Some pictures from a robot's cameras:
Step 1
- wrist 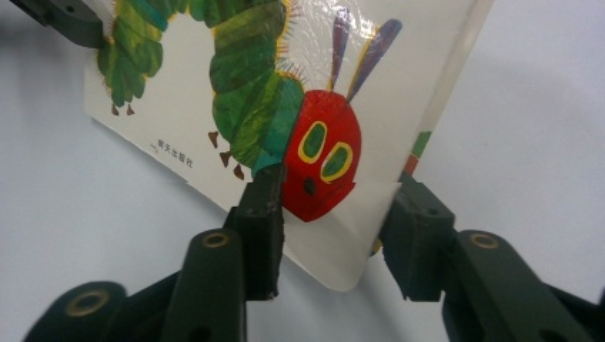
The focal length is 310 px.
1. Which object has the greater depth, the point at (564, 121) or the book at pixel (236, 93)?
the point at (564, 121)
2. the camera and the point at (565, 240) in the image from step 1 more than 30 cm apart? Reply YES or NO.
NO
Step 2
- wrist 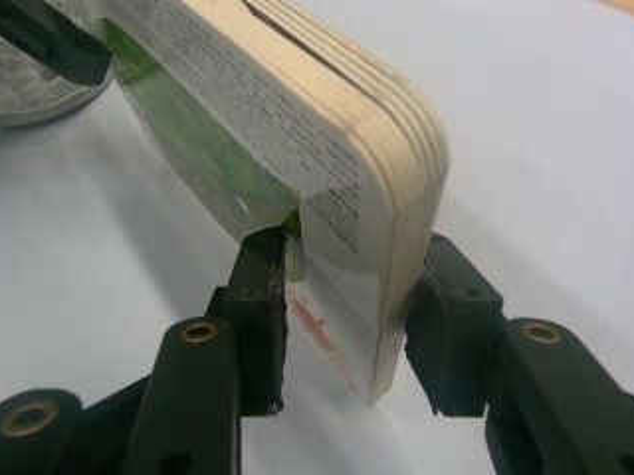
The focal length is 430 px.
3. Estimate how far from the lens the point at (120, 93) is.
29.0 cm
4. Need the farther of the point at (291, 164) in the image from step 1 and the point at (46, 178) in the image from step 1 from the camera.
the point at (46, 178) in the image from step 1
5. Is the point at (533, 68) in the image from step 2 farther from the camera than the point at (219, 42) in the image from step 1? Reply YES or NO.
YES
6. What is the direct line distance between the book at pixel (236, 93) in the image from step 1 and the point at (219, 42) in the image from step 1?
1.7 cm
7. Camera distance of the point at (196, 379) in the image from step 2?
6.2 cm
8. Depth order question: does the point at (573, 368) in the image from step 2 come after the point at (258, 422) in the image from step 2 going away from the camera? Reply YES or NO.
NO
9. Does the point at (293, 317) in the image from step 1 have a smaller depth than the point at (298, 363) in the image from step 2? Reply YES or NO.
YES
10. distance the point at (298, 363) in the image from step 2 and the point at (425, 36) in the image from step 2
23.4 cm
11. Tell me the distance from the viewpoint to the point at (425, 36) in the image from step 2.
29.2 cm
